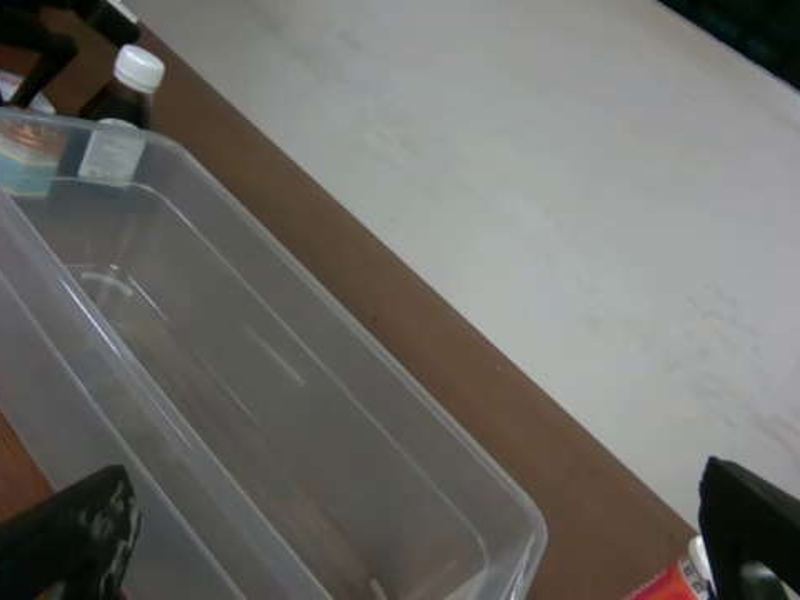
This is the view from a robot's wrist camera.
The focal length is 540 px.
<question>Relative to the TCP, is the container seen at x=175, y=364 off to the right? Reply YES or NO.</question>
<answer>NO.</answer>
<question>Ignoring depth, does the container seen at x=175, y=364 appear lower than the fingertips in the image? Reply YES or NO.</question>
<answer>NO.</answer>
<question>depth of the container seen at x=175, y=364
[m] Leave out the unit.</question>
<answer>0.333</answer>
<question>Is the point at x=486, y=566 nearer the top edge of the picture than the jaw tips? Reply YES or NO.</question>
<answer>NO.</answer>
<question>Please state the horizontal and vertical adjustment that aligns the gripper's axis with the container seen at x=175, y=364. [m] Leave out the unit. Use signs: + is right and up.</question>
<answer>-0.139, -0.104</answer>
